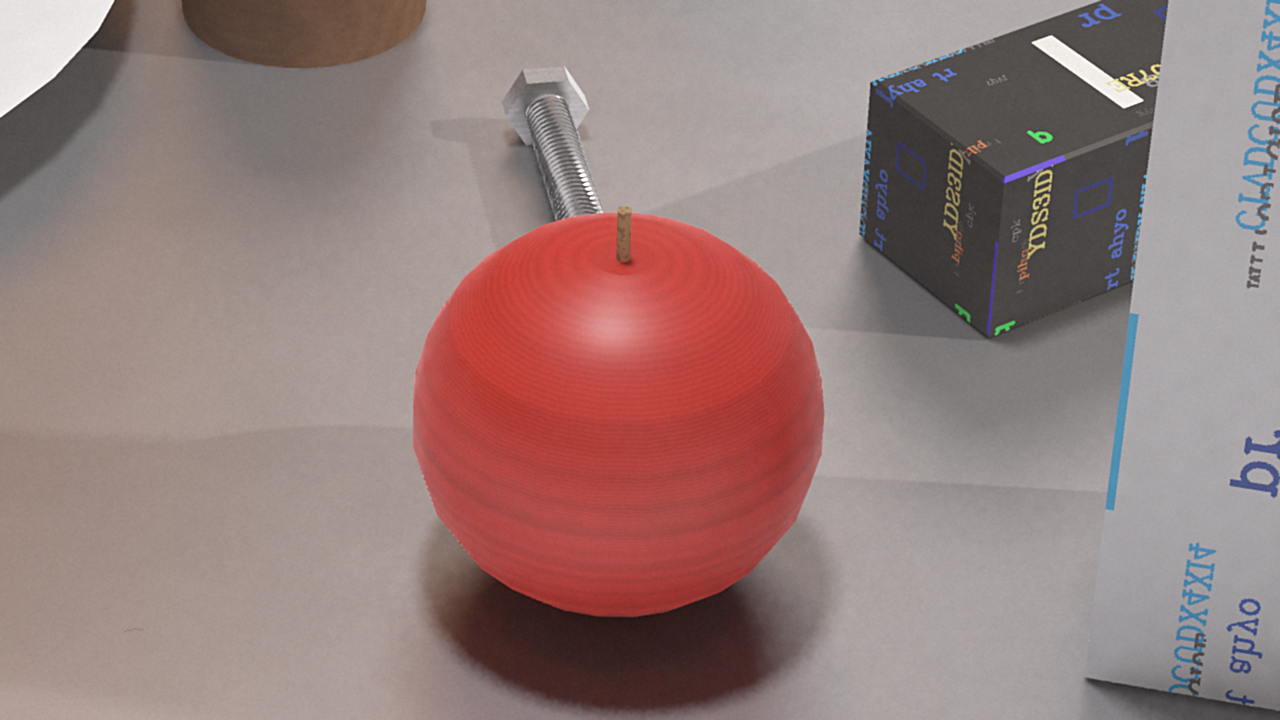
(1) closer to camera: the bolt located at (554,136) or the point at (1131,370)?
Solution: the point at (1131,370)
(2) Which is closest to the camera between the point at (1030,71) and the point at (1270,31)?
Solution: the point at (1270,31)
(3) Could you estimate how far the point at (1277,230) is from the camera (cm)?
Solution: 64.3 cm
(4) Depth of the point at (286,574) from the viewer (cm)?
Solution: 72.5 cm
